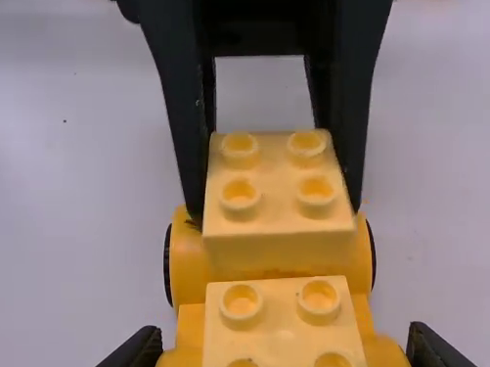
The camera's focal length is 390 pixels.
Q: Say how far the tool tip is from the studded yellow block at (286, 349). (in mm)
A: 25 mm.
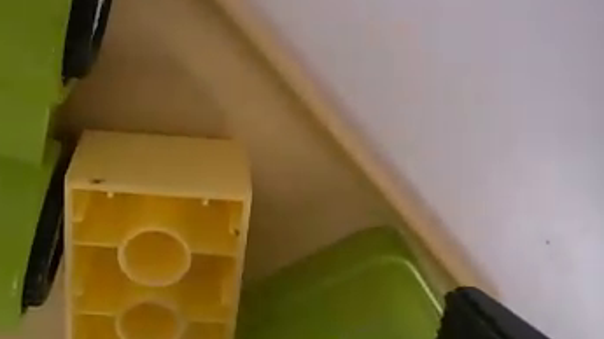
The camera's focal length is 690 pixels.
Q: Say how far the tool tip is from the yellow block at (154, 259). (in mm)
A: 31 mm.
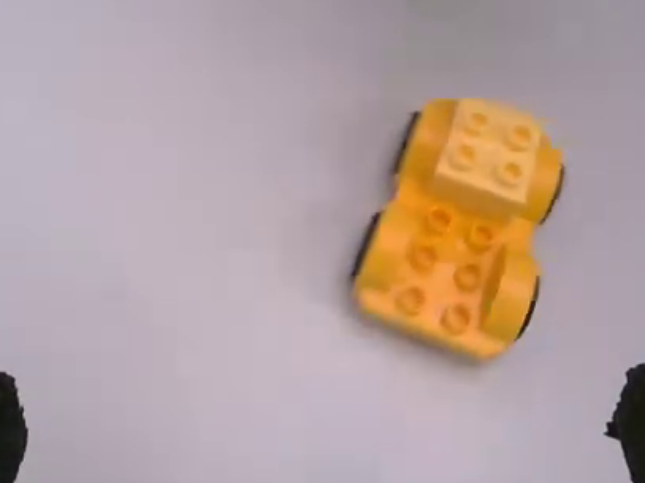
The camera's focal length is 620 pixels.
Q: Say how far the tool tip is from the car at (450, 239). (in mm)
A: 128 mm.
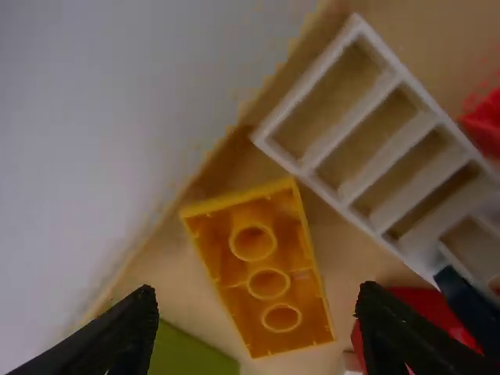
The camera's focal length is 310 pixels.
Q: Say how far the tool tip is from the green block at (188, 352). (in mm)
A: 63 mm.
